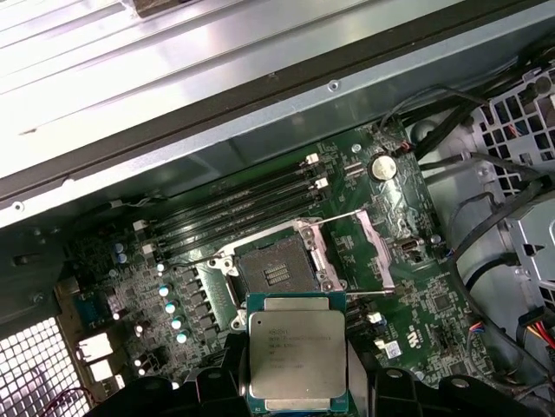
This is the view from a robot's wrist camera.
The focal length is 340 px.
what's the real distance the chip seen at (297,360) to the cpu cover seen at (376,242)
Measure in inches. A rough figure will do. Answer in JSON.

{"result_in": 6}

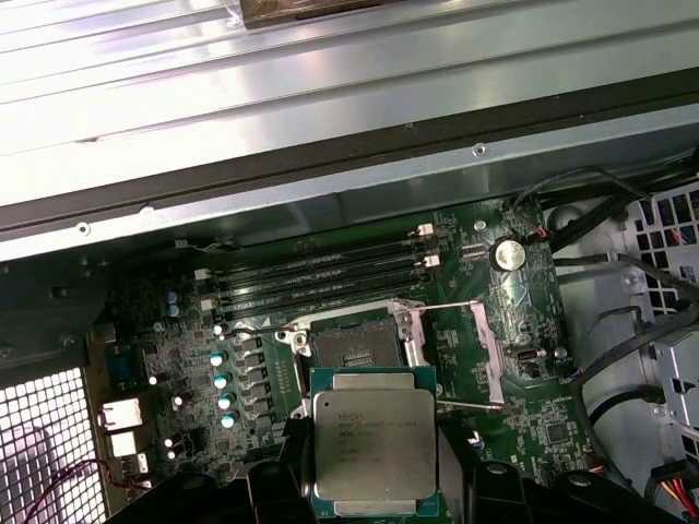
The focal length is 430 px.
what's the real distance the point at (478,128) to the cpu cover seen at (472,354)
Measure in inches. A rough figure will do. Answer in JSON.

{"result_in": 7}

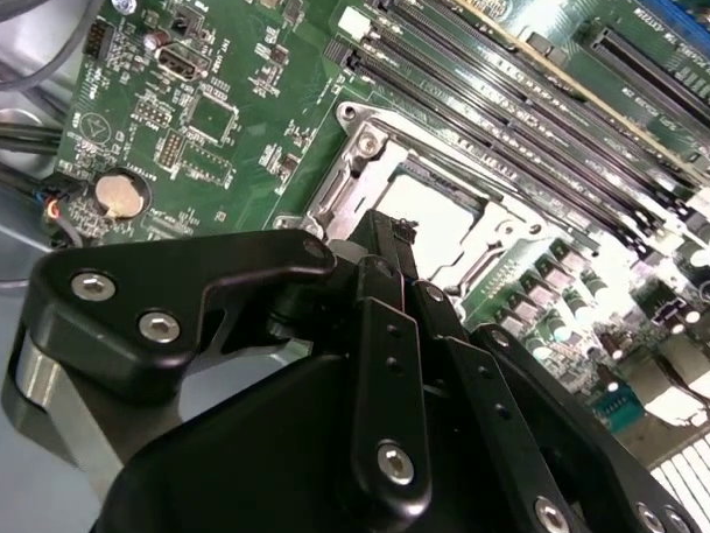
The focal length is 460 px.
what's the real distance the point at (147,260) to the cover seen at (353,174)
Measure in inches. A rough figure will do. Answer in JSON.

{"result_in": 5}

